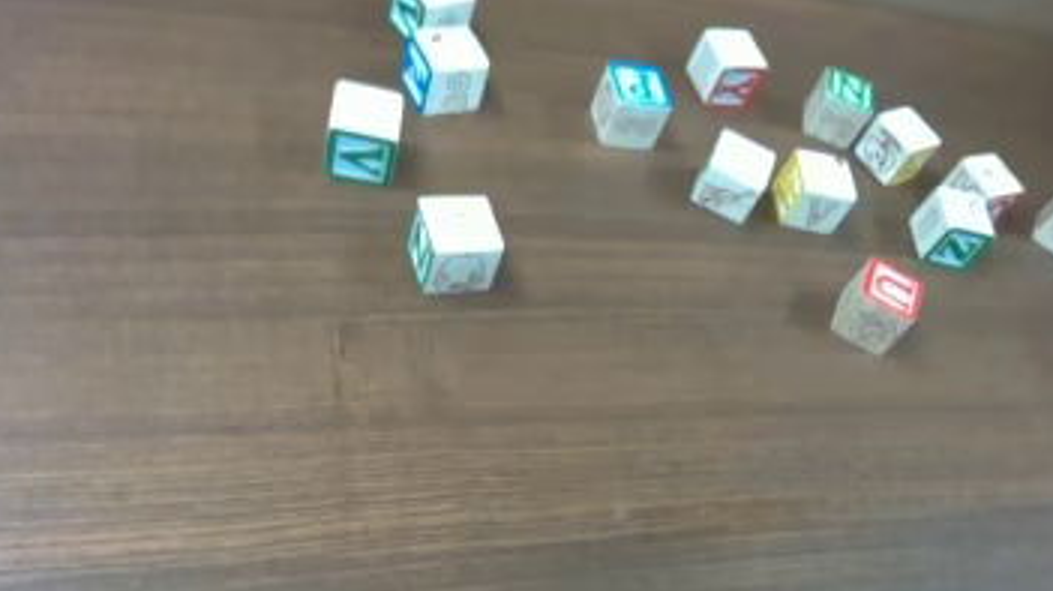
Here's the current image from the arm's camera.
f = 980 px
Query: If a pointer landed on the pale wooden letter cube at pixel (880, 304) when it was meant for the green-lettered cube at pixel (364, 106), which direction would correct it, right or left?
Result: left
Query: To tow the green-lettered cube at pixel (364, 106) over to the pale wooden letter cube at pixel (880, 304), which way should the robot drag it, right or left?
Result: right
